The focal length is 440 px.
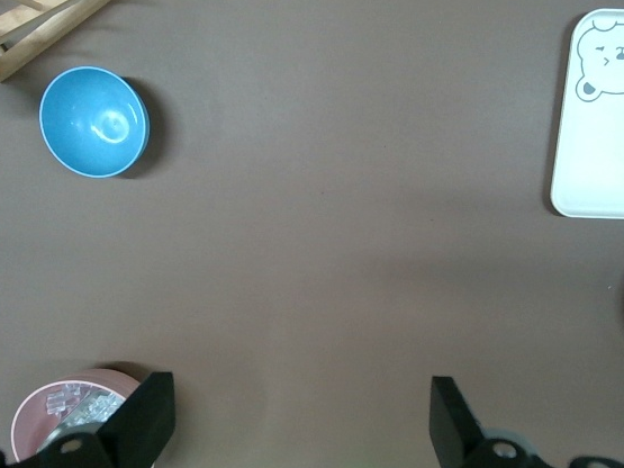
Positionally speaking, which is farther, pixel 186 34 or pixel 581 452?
pixel 581 452

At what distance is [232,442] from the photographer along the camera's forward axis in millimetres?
695

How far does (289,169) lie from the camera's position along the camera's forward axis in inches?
23.75

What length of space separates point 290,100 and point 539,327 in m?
0.485

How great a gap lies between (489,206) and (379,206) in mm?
154

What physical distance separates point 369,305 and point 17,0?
1.851 ft

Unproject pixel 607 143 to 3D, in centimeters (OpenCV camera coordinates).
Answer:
(39.9, -12.2, 56.7)

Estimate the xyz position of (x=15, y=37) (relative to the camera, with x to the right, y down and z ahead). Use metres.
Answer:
(-0.382, -0.253, 0.574)

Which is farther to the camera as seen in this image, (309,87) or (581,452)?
(581,452)

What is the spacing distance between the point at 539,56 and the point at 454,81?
0.113 meters

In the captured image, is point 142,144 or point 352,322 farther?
point 352,322

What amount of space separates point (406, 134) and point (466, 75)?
0.353 feet

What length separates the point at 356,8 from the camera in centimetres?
55.6

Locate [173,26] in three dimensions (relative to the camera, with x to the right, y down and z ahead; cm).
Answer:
(-18.1, -27.2, 57.4)

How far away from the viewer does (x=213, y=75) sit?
1.916 ft

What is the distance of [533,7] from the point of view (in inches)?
21.32

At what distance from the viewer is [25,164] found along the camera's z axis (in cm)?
62.3

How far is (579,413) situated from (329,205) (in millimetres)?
504

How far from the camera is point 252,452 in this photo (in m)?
0.697

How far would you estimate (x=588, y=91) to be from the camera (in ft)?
1.821

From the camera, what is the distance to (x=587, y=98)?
55.7 cm
